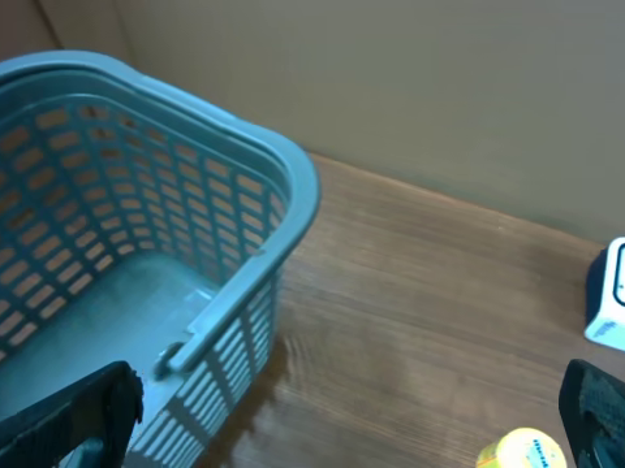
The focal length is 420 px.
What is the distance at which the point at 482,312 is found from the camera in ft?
1.773

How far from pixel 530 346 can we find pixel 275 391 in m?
0.321

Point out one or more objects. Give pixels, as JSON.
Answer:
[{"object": "blue-grey plastic mesh basket", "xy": [246, 324]}]

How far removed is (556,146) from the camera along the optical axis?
54.1 centimetres

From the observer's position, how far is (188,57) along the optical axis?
27.12 inches

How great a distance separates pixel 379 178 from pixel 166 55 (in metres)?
0.399

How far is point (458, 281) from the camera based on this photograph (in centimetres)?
57.0

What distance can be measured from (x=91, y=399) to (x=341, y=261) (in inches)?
20.31

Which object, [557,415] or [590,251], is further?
[590,251]

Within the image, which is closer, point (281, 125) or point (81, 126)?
point (81, 126)

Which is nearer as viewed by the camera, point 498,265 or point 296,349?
point 296,349

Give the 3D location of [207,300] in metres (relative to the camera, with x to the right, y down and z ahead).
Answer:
(-0.125, 0.081, 0.522)

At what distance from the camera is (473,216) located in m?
0.641

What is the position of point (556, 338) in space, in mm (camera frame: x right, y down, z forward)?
(315, 136, 516)

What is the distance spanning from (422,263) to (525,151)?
0.214 metres

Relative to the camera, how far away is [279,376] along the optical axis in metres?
0.494

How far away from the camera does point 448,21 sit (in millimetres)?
483

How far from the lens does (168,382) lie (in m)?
0.216
